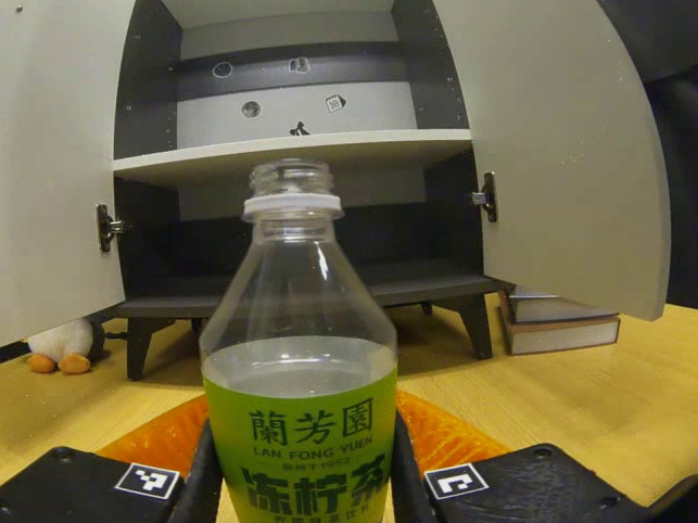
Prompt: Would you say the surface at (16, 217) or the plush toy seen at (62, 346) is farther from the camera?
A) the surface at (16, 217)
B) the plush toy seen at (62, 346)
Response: B) the plush toy seen at (62, 346)

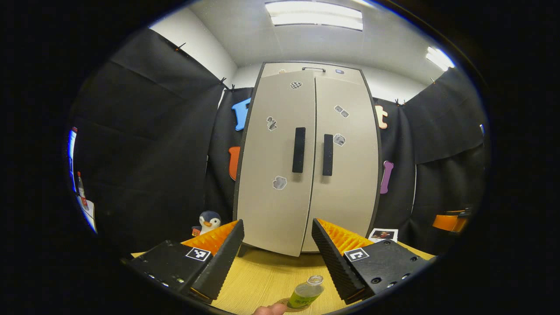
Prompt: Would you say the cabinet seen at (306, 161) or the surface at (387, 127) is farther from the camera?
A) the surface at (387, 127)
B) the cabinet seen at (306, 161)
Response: A) the surface at (387, 127)

